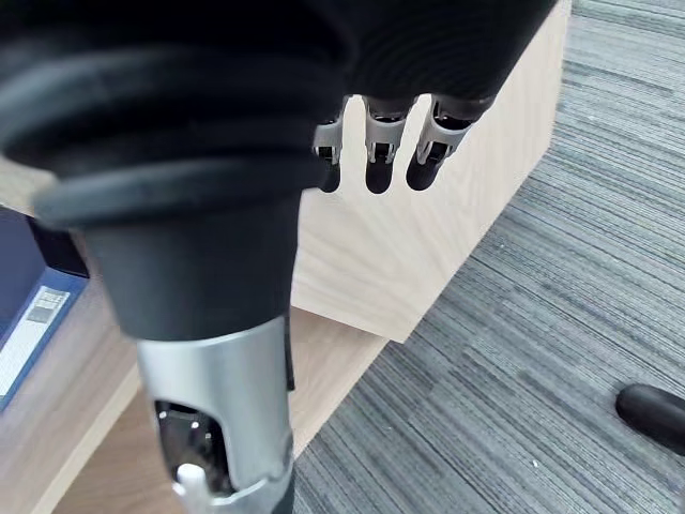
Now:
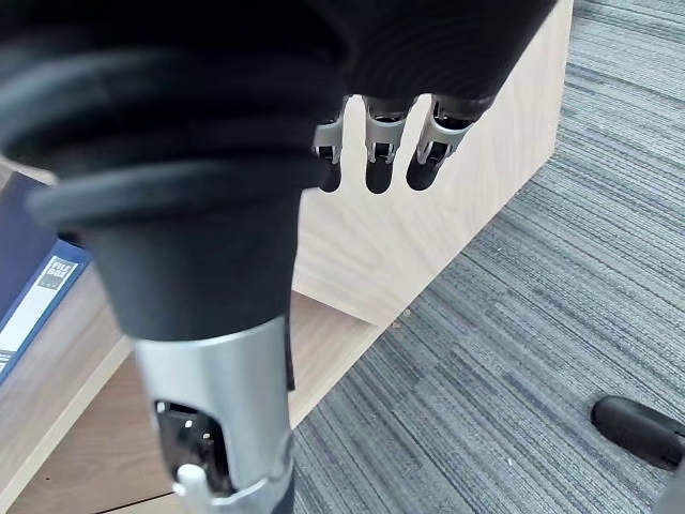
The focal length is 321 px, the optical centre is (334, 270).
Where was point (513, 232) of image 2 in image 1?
[514, 228]
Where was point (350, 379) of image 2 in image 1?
[360, 391]
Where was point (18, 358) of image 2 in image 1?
[7, 402]
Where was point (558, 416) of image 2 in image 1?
[578, 411]
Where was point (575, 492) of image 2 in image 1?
[604, 488]
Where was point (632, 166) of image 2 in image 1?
[625, 155]
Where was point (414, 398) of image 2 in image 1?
[430, 406]
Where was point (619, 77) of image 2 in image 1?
[603, 69]
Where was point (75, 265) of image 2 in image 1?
[67, 294]
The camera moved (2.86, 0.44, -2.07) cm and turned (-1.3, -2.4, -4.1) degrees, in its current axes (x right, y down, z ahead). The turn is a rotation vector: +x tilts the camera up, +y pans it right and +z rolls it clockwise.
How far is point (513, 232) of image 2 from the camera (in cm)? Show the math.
Match in image 1: (514, 228)
Lens distortion: small
Corrected for the turn = (514, 228) rotated by (1.3, 2.4, 4.1) degrees = (536, 233)
Disparity in x = 536 - 513 = 23 px
Pixels from centre = 536 - 334 = 202 px
Depth = (focal length · move right - pixels from centre · move ahead) / disparity = (321 · 2.86 - 202 · (-2.07)) / 23 = (918.06 - (-418.14)) / 23 = 1336.2 / 23 = 58.1 cm
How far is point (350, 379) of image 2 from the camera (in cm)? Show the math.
Match in image 1: (360, 391)
Lens distortion: small
Corrected for the turn = (360, 391) rotated by (1.3, 2.4, 4.1) degrees = (365, 385)
Disparity in x = 365 - 350 = 15 px
Pixels from centre = 365 - 334 = 31 px
Depth = (focal length · move right - pixels from centre · move ahead) / disparity = (321 · 2.86 - 31 · (-2.07)) / 15 = (918.06 - (-64.17)) / 15 = 982.23 / 15 = 65.5 cm
